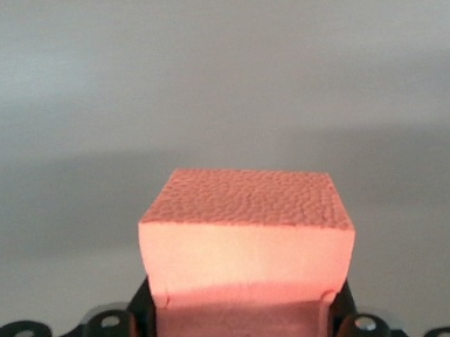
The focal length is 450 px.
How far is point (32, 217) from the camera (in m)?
0.340
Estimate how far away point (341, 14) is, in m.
0.337
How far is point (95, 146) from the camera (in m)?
0.337
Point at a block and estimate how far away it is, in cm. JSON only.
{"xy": [246, 248], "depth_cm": 13.0}
